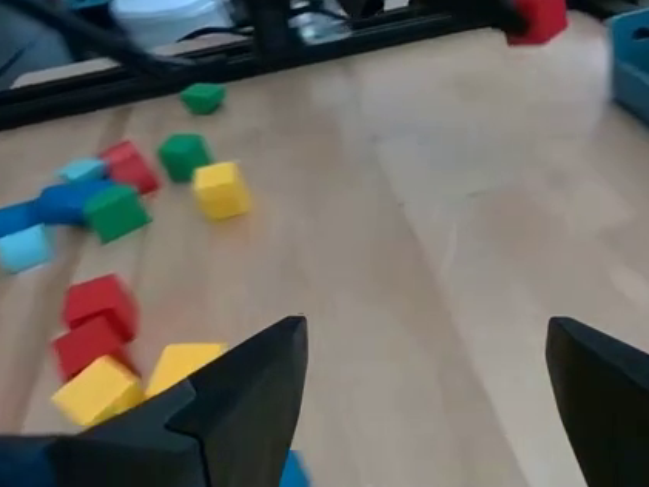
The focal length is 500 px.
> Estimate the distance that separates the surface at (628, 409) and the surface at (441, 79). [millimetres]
473
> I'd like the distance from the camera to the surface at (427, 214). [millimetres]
342
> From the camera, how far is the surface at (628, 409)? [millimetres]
72
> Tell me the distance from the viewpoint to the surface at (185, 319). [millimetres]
313
